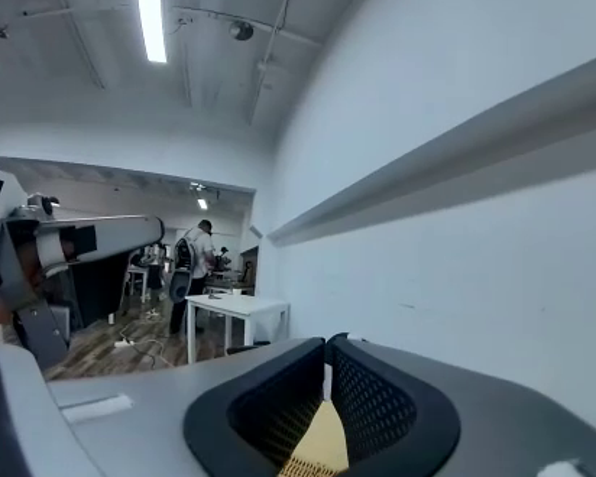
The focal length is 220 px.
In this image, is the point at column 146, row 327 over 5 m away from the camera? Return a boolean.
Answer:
false
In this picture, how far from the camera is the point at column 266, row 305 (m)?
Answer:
1.85 m
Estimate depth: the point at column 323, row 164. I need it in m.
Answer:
1.22 m
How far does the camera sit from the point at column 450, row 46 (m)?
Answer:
0.40 m
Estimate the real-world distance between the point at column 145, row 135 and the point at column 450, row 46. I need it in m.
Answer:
3.36 m
